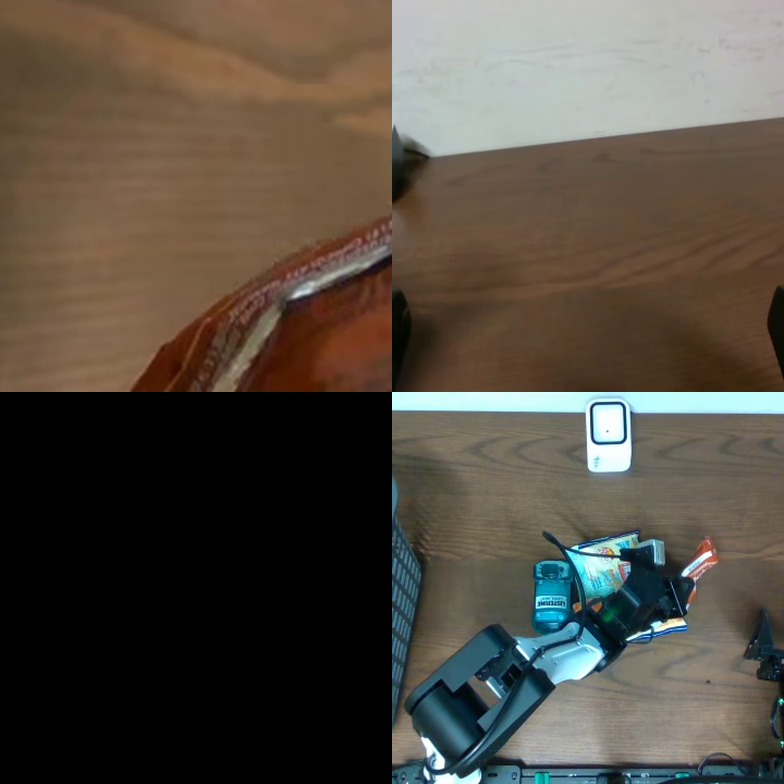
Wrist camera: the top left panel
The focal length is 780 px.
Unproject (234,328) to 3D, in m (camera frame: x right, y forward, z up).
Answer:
(0.005, 0.092, -0.016)

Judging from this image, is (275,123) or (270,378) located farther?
(275,123)

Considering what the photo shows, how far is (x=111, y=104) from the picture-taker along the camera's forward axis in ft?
0.662

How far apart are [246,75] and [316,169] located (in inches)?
1.69

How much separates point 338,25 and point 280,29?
0.040 meters

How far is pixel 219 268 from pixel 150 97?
5.1 cm

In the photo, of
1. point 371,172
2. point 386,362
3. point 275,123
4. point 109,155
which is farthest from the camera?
point 371,172

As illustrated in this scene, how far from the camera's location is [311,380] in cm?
7.9

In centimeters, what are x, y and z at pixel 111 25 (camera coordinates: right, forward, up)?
(-2.1, 20.7, 4.4)

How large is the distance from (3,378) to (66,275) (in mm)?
28

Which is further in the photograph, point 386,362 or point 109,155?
point 109,155

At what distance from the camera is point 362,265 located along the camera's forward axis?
82 mm

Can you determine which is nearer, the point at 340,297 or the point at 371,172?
the point at 340,297

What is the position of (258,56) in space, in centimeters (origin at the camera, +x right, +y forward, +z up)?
(2.1, 25.3, 4.5)

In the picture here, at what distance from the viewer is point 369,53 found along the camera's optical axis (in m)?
0.307

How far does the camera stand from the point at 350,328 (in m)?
0.079

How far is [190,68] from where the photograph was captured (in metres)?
0.227

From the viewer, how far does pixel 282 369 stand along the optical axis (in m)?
0.082

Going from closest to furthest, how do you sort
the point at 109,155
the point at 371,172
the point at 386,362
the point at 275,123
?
the point at 386,362
the point at 109,155
the point at 275,123
the point at 371,172

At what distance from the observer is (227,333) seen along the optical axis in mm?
93

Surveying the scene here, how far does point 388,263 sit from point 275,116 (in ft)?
0.581

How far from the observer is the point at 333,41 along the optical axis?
0.288 m

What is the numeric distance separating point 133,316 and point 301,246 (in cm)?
7.6
